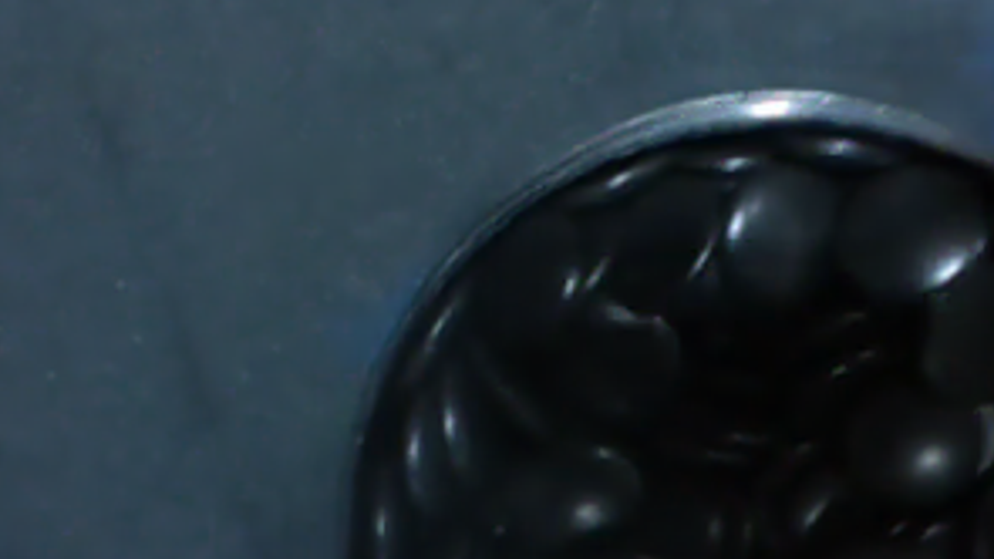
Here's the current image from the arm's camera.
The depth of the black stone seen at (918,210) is 21.8 cm.
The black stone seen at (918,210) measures 2.1 cm across.
